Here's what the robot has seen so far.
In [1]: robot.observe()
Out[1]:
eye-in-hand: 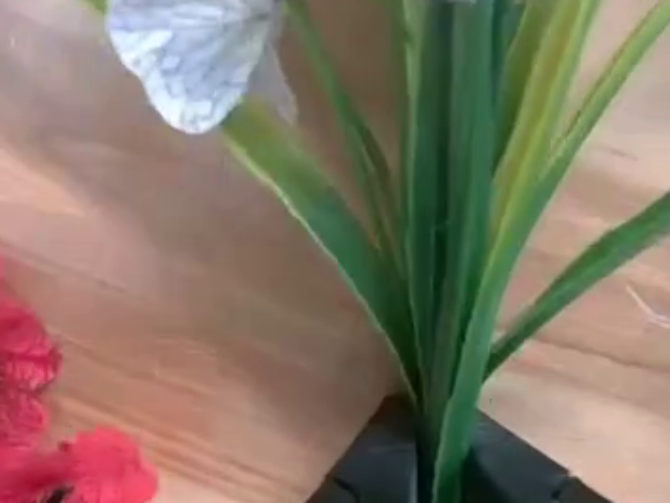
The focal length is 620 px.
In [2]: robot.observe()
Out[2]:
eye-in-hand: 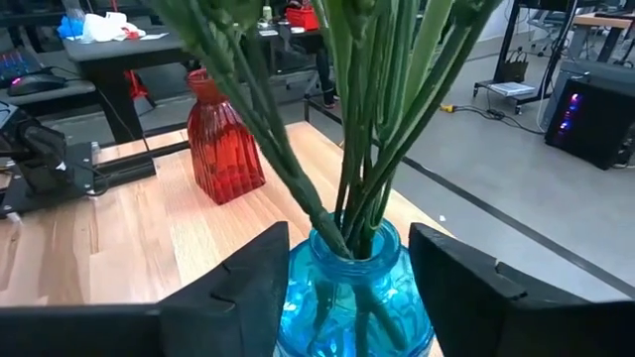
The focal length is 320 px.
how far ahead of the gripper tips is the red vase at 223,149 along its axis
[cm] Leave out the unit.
17.7
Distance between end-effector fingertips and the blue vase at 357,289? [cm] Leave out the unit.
1.9
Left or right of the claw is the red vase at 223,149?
left
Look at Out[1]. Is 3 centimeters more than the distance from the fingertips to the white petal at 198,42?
nope
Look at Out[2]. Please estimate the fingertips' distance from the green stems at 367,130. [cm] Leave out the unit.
4.2
